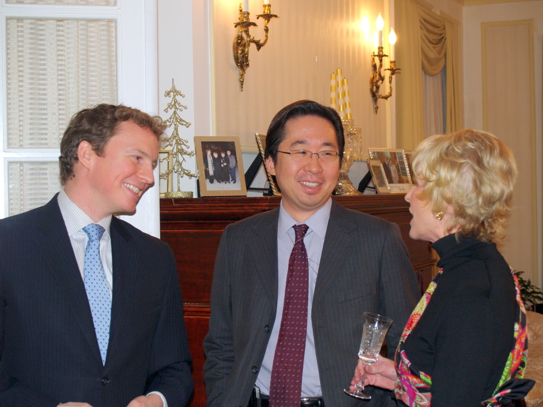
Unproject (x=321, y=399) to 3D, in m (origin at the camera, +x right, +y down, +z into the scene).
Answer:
(0.17, 0.66, 1.83)

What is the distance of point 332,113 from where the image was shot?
7.05 feet

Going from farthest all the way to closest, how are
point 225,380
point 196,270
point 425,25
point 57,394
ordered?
point 425,25, point 196,270, point 225,380, point 57,394

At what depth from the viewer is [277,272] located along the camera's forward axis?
198cm

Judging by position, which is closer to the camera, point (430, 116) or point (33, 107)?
point (33, 107)

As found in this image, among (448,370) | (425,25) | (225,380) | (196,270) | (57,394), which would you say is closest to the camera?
(448,370)

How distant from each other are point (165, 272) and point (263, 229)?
402mm

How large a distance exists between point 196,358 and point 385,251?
123 centimetres

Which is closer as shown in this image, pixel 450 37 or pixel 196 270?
pixel 196 270

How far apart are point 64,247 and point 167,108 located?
59.8 inches

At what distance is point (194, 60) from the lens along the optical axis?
130 inches

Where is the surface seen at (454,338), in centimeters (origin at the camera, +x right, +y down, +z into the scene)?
(42, 31, 127)

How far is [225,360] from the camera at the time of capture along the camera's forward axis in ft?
6.72

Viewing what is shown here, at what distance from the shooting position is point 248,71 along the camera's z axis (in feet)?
12.6

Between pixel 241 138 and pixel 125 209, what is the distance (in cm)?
194

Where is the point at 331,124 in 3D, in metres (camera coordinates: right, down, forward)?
(0.23, -0.30, 2.12)

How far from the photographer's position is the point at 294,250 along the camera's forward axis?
1.99m

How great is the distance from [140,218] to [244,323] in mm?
712

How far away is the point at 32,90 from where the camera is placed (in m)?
2.27

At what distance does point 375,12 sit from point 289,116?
13.4ft

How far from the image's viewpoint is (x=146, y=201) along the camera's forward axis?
93.1 inches

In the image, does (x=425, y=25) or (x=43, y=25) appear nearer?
(x=43, y=25)

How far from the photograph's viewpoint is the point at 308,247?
202cm
